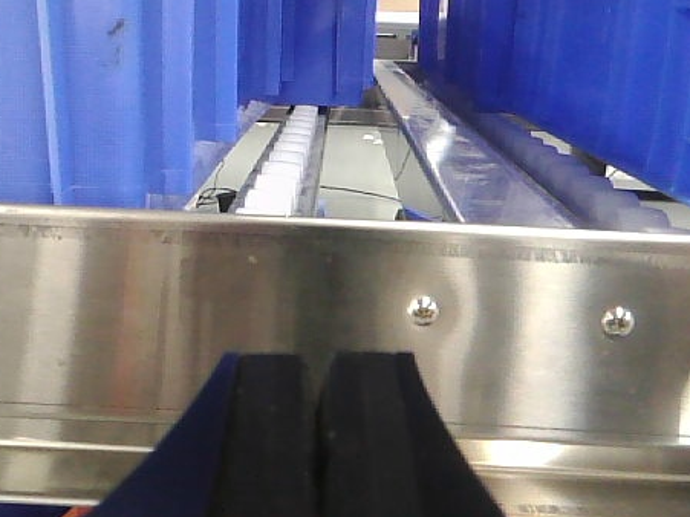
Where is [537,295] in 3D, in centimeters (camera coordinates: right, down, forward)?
(5.9, 1.1, 23.6)

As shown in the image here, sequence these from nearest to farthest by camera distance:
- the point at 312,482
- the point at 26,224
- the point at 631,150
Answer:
the point at 312,482, the point at 26,224, the point at 631,150

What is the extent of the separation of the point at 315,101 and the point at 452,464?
2.287 ft

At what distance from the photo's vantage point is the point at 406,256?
0.231 m

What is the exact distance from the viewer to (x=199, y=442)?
9.1 cm

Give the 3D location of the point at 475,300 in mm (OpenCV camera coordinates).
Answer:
(40, 13, 236)

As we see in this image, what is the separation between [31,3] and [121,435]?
14.0 cm

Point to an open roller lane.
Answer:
[291,159]

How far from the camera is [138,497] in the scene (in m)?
0.080

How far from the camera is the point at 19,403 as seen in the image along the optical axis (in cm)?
23.9

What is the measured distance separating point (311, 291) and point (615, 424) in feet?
0.342

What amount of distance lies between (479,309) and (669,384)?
0.205ft

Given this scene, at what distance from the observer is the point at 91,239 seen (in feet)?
0.748

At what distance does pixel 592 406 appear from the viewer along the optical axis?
24.5 centimetres

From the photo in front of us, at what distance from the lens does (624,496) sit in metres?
0.254

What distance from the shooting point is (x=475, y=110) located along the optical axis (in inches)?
26.20

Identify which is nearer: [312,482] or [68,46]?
[312,482]

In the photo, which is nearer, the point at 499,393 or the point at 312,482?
the point at 312,482
